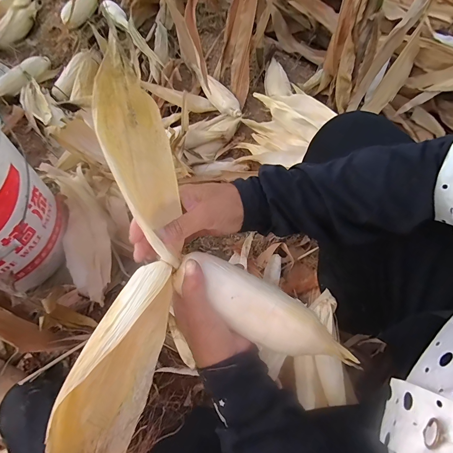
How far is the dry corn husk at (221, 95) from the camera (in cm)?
81.7
